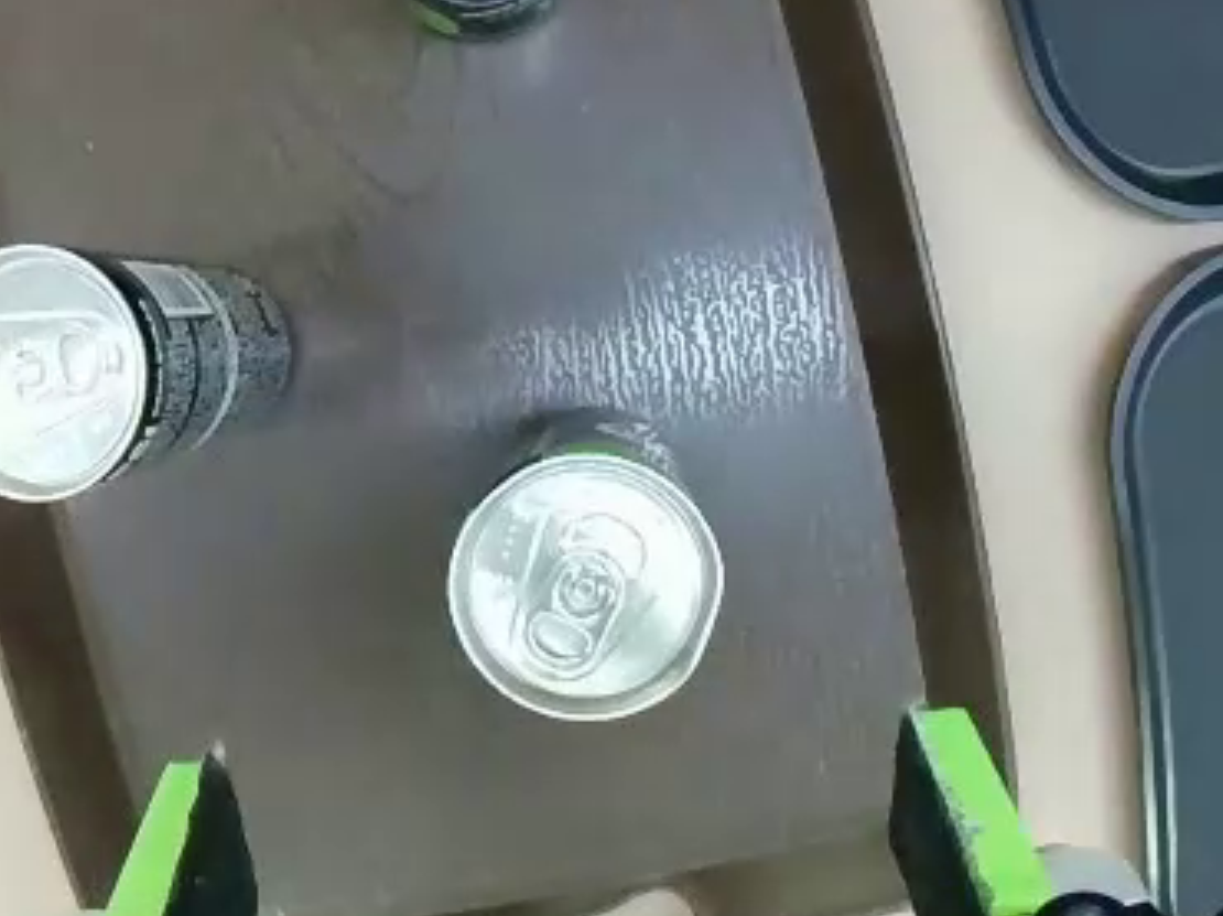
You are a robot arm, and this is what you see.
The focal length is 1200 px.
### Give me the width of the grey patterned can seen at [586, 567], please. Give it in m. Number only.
0.052

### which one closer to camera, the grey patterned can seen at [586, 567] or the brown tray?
grey patterned can

